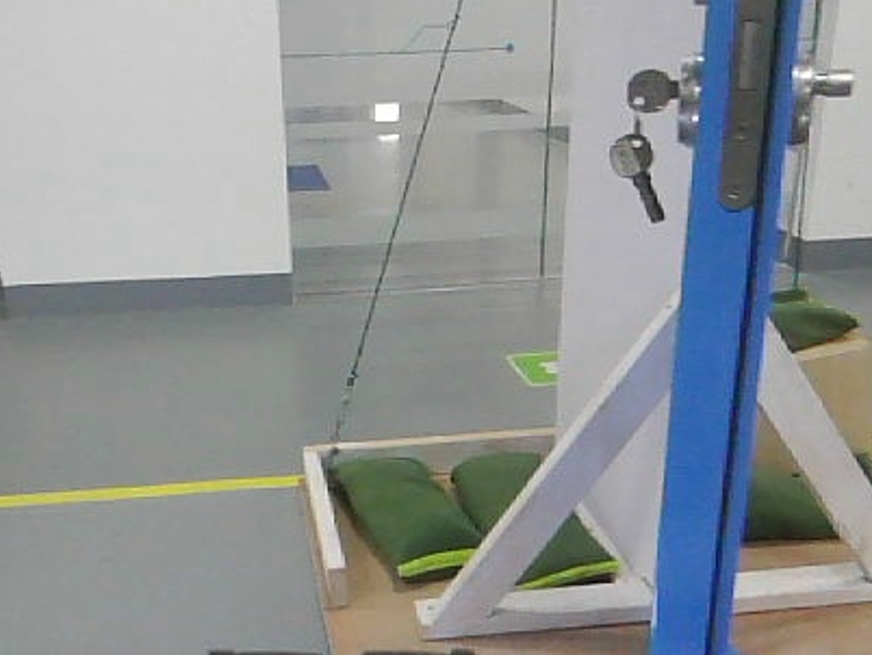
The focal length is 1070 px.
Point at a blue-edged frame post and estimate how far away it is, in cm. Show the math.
Pixel: (747, 57)
Endpoints: (671, 407), (752, 417)
Span in pixels = sqrt((752 - 671)^2 + (417 - 407)^2) = 82 px
Actual span: about 5.3 cm
Distance from the camera = focal length * actual span / span in pixels = 1070 * 5.3 / 82 = 69.2 cm
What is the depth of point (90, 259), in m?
3.598
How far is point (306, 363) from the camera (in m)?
3.129
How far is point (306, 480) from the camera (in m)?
2.198
